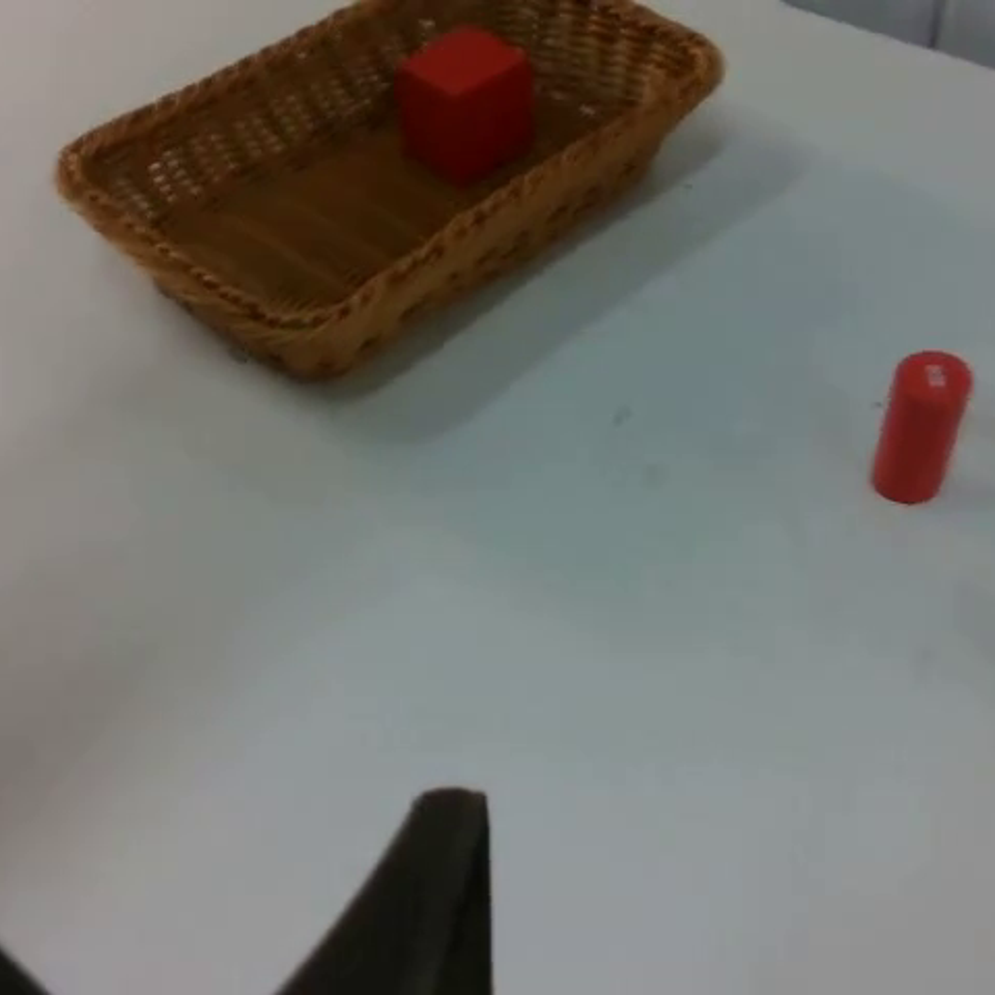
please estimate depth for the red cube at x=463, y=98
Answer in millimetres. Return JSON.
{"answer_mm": 616}
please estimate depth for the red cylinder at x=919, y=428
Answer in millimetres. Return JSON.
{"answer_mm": 485}
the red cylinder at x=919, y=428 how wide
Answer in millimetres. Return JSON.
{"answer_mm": 29}
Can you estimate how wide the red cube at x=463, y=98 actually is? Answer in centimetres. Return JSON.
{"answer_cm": 7.4}
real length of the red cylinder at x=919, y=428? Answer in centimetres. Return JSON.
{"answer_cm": 6.4}
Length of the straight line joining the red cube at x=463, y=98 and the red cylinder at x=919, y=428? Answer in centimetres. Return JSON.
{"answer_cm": 28.2}
